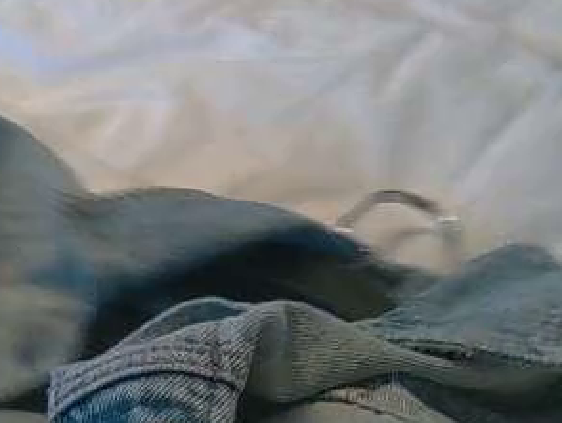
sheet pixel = (404, 25)
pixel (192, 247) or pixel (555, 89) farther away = pixel (555, 89)
